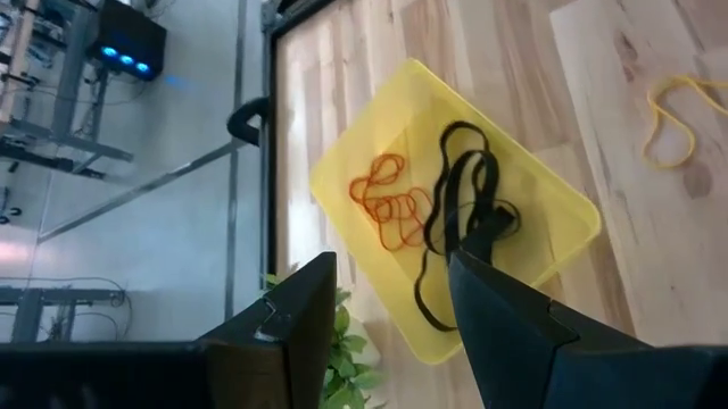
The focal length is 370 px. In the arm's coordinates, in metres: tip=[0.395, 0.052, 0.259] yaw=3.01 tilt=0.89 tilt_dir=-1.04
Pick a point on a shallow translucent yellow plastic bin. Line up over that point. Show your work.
Shallow translucent yellow plastic bin: at (398, 126)
Where the gripper would land: (568, 306)
Error right in the picture ~ -0.148 m
Error up in the picture ~ 0.213 m
Picture right, in the arm's axes = (cos(yaw), sin(yaw)) = (cos(3.01), sin(3.01)) = (-0.991, 0.131)
Picture up, in the arm's axes = (-sin(yaw), cos(yaw)) = (-0.131, -0.991)
Move = error right * picture right + error up * picture up = -0.148 * (-0.991, 0.131) + 0.213 * (-0.131, -0.991) = (0.119, -0.230) m
New position = tip + move = (0.395, 0.052) + (0.119, -0.230) = (0.514, -0.178) m
Distance to move = sqrt(0.119**2 + (-0.230)**2) = 0.259 m
Already lined up (within 0.02 m)? 0.259 >= 0.02, so no
